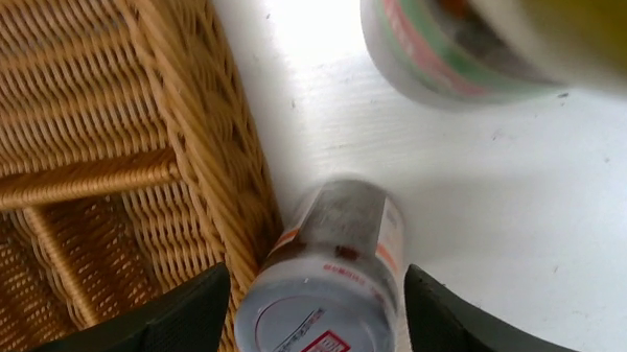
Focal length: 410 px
Operator: How far laterally do the gripper fingers have to travel to be aligned with the wicker tray at pixel (x=136, y=100), in mm? No need to be exact. Write numbers in words.
Robot: ninety-eight millimetres left
Operator: fingertips to the wicker tray at pixel (x=136, y=100), forward component along the tool axis only, in mm? No need to be exact. Write numbers in words.
Robot: one hundred one millimetres
Operator: Tell me the distance from the camera to the upright jar at pixel (x=319, y=349). (in mm) No need to be exact. Write numbers in words.
Robot: one hundred fifty millimetres
